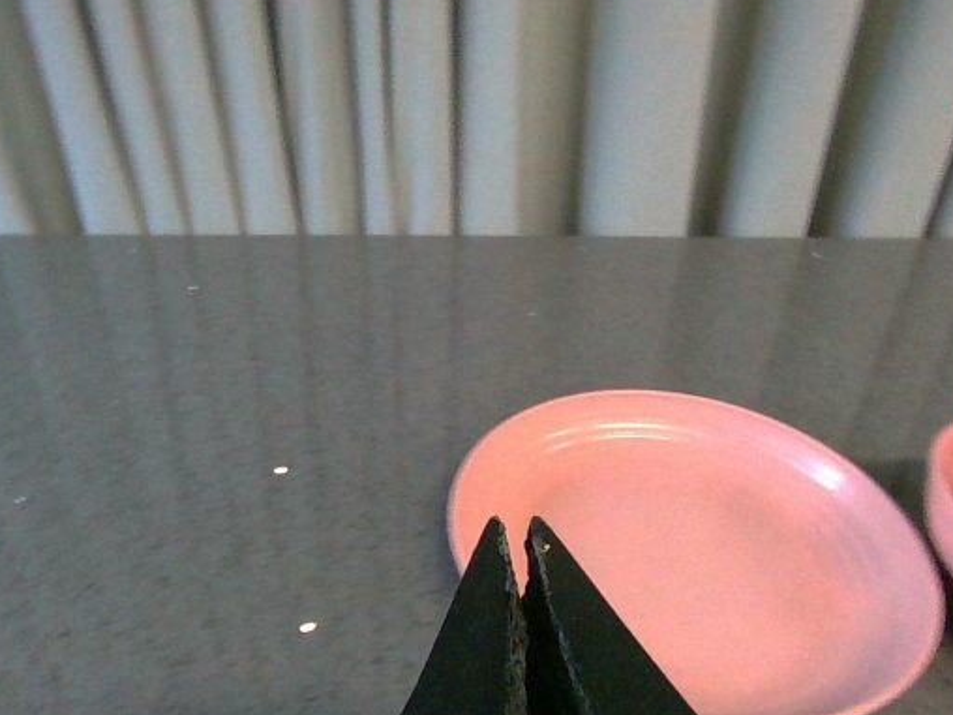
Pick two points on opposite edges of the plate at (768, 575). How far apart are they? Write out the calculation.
Actual size ~ 19.6 cm
Edges: (505, 423), (916, 679)
Size in pixels = sqrt((916 - 505)**2 + (679 - 423)**2) = 484 px
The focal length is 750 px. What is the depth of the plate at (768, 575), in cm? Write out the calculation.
Distance from the camera = focal length * actual size / size in pixels = 750 * 19.6 / 484 = 30.4 cm
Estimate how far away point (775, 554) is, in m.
0.334
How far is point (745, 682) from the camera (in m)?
0.279
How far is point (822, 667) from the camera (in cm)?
28.2
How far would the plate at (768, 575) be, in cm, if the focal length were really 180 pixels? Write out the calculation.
Distance from the camera = focal length * actual size / size in pixels = 180 * 19.6 / 484 = 7.3 cm
